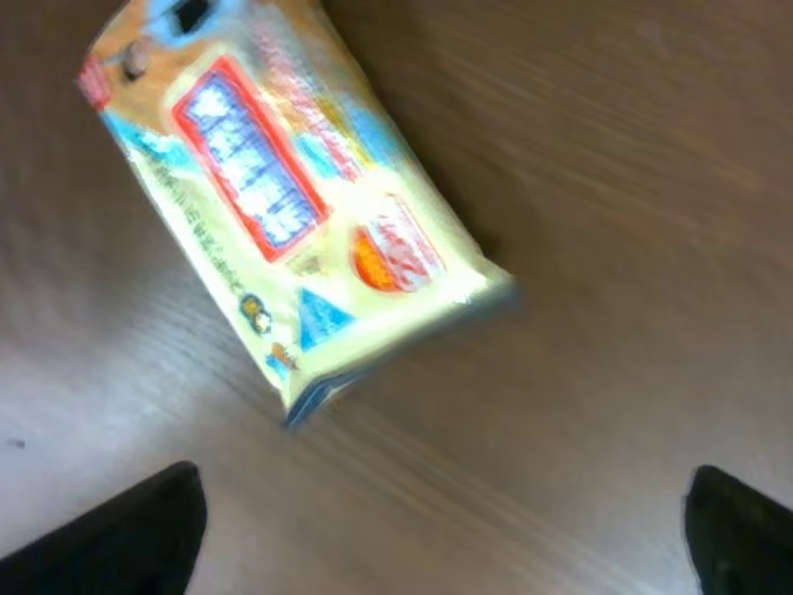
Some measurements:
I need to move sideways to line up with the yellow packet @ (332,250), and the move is 4.8 cm left.
